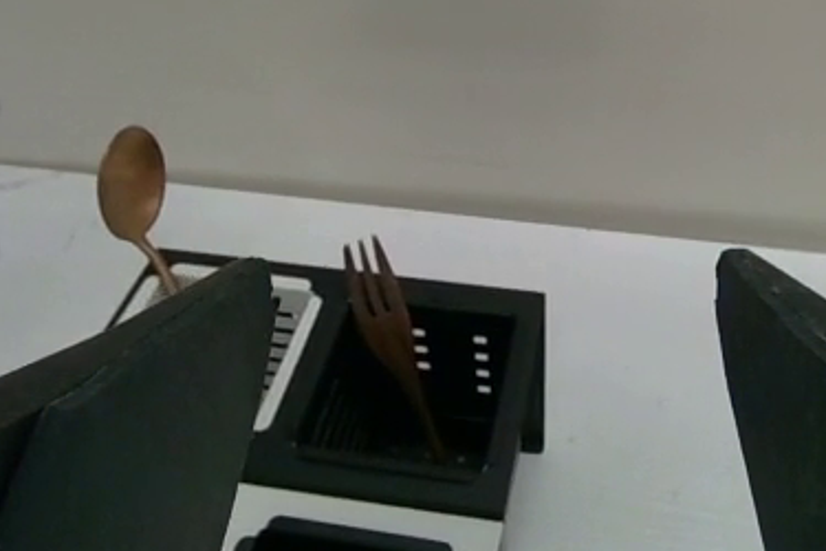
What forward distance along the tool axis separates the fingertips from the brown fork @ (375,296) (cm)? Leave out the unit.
11.9
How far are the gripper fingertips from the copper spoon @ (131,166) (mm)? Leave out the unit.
297
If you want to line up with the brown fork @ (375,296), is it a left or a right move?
left
